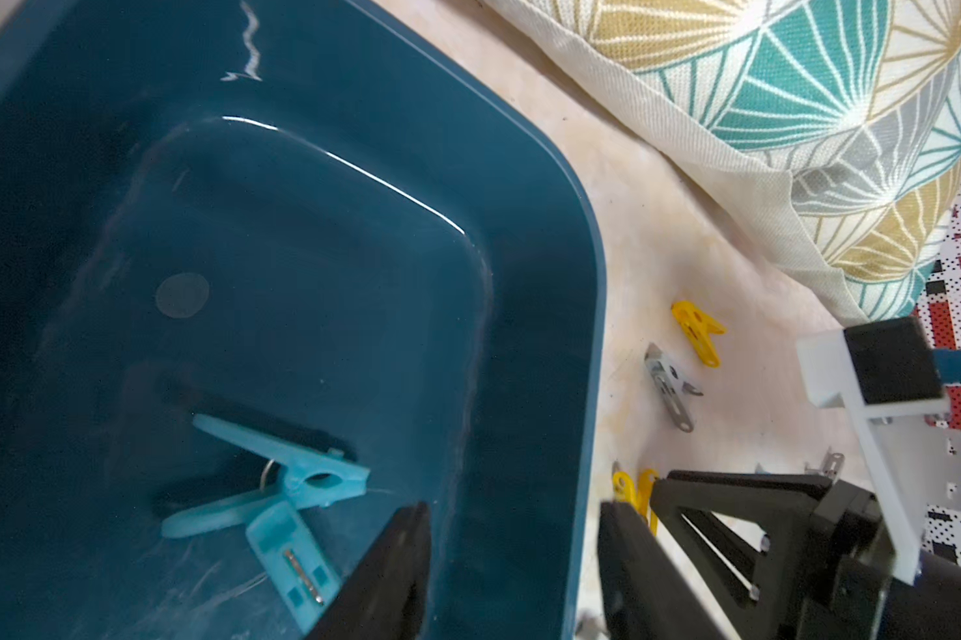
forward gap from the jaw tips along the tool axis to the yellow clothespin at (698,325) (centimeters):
20
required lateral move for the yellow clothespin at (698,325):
right
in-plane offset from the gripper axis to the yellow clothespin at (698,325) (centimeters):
13 to the right, 8 down
